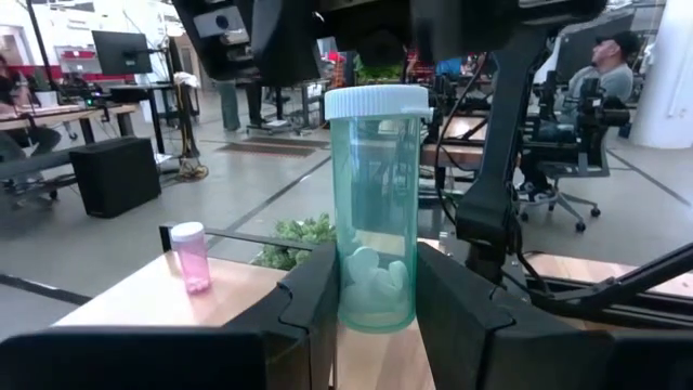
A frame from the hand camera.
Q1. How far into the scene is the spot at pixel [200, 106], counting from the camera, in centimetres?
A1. Somewhere near 601 cm.

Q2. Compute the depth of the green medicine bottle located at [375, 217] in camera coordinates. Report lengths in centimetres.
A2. Its depth is about 9 cm.

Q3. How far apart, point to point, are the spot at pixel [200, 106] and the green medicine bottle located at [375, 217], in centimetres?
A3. Approximately 664 cm.

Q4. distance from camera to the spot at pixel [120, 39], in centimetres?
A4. 341 cm.

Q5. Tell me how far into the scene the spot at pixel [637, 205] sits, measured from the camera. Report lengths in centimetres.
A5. Roughly 294 cm from the viewpoint.

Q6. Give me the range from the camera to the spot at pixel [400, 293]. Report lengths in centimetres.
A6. About 9 cm.

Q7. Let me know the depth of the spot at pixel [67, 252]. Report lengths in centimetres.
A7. 233 cm from the camera.

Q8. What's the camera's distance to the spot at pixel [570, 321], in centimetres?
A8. It's about 49 cm away.

